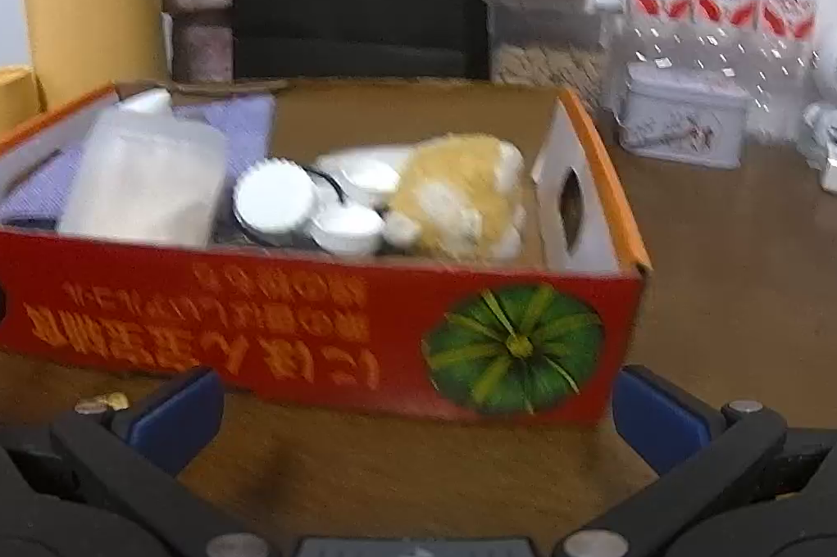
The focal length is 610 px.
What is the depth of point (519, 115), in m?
0.387
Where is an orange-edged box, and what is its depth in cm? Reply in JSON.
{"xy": [528, 337], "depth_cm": 19.3}
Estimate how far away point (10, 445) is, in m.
0.073
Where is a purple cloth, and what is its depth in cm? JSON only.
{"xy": [36, 200], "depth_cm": 26.1}
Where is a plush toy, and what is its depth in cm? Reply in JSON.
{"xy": [455, 203], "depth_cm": 25.1}
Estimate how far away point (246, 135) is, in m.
0.300
